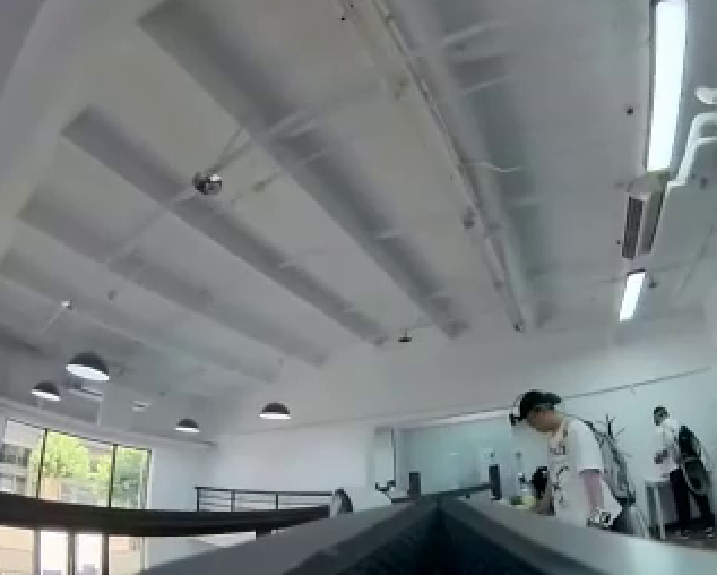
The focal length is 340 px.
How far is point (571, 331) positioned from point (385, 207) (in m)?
3.627

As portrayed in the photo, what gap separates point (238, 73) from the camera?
2.291m

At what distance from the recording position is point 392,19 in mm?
1738

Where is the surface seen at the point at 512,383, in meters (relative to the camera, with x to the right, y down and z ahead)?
(2.351, 1.474, 4.752)

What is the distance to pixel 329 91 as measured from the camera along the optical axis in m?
2.375

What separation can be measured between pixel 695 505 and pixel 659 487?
574 mm

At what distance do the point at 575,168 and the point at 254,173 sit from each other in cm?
278.9

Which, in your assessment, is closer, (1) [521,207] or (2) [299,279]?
(1) [521,207]

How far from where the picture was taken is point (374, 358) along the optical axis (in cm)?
609.5

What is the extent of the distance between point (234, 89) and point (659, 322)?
596.8 centimetres

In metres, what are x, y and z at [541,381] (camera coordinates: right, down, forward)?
(2.753, 1.403, 4.538)

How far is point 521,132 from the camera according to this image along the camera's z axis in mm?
2302

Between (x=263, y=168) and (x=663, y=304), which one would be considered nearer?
(x=263, y=168)

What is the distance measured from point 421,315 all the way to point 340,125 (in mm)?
3323

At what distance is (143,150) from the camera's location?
2904 mm

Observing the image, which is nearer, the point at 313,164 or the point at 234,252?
the point at 313,164

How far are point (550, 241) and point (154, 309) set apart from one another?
17.696 ft

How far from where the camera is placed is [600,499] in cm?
125.8

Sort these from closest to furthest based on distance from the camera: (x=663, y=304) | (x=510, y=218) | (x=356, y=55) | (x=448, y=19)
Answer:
(x=448, y=19), (x=356, y=55), (x=510, y=218), (x=663, y=304)

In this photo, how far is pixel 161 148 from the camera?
9.473 feet

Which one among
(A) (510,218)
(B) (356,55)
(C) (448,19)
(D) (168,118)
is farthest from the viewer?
(A) (510,218)

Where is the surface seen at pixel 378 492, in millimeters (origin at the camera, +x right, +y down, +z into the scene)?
(71, 991, 1483)

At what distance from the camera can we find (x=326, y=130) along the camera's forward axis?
2.660 meters
